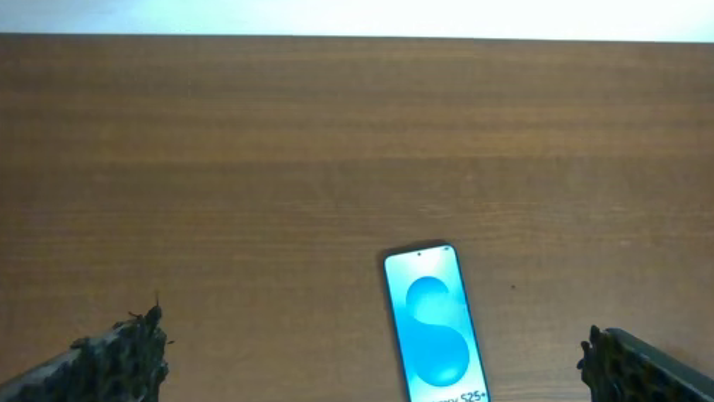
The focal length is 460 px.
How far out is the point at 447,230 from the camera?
1.566ft

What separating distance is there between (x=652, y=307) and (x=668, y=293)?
25mm

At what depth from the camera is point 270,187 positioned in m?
0.48

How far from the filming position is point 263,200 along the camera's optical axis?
0.48 m

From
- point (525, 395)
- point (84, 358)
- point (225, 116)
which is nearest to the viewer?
point (84, 358)

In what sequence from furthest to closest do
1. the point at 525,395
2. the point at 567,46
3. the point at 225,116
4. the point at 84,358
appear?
the point at 567,46 > the point at 225,116 > the point at 525,395 > the point at 84,358

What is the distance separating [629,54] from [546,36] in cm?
10.9

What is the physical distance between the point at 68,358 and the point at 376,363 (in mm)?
393

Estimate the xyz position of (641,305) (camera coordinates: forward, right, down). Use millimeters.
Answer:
(466, 299, 109)

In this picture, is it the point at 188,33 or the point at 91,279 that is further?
the point at 188,33

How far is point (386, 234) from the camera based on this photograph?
47.4 centimetres

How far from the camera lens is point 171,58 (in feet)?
1.68

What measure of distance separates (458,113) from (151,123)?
0.33 metres

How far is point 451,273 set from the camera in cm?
45.7

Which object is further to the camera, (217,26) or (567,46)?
(567,46)

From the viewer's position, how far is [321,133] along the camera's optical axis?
0.50 meters

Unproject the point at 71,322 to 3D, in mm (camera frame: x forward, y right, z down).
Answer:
(444, -265, 112)

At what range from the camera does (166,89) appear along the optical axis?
503 millimetres

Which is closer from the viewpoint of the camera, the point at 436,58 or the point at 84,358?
the point at 84,358

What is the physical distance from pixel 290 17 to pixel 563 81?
1.056 feet

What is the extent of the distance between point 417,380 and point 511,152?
0.26 meters

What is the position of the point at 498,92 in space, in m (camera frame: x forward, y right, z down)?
(0.518, 0.164, -0.125)

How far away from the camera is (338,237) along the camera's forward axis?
0.47m
